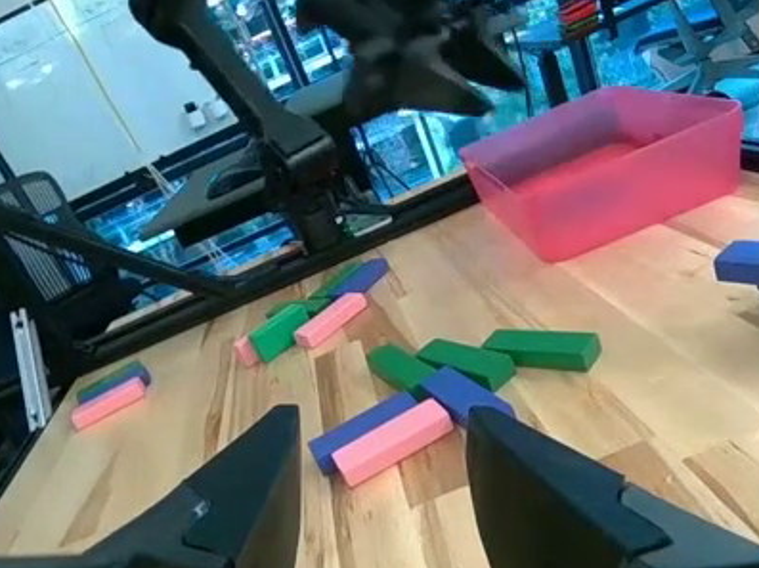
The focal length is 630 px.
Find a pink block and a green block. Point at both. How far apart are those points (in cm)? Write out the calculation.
Pink block: pixel (423, 425), depth ~ 38.2 cm
Green block: pixel (482, 364), depth ~ 41.1 cm
Difference across the image ~ 5.6 cm
Depth difference = 41.1 - 38.2 = 2.9 cm
Total distance = sqrt(difference across the image**2 + depth difference**2) = sqrt(5.6**2 + 2.9**2) = 6.3 cm
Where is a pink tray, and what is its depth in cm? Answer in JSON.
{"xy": [656, 167], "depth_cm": 48.7}
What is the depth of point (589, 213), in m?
0.502
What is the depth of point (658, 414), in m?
0.328
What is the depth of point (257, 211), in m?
1.129
